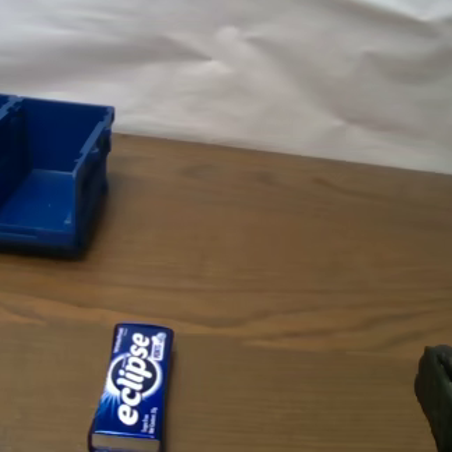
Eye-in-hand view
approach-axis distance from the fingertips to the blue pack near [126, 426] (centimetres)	8.1
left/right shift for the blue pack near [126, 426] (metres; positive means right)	-0.045
